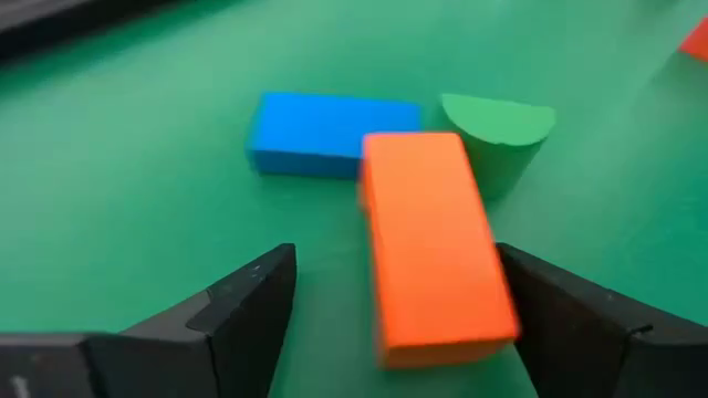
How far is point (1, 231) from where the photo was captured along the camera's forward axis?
0.118 m

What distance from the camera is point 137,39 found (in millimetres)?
178

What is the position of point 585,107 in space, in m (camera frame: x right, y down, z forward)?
(0.106, -0.044, 0.164)

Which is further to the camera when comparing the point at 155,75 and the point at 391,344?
the point at 155,75

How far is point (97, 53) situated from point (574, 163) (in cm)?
22.2

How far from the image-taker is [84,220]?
0.121 m

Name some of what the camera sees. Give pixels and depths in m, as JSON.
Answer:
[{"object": "blue bar", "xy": [326, 132], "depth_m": 0.131}, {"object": "green half-round", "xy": [499, 126], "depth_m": 0.113}, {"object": "red bar", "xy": [430, 239], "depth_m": 0.093}]

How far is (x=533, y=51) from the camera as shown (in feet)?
0.610

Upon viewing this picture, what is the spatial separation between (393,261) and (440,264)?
12mm

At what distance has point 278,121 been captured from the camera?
133mm

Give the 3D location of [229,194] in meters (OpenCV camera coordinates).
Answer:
(-0.046, -0.003, 0.130)

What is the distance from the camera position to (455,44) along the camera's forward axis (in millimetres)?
187

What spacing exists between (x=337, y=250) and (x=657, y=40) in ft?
0.709

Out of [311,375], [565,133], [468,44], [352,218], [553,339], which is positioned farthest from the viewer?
[468,44]

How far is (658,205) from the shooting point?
0.444 feet

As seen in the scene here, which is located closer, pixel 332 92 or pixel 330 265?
pixel 330 265

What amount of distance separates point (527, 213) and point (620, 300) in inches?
2.54

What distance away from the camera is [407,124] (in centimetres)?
13.3
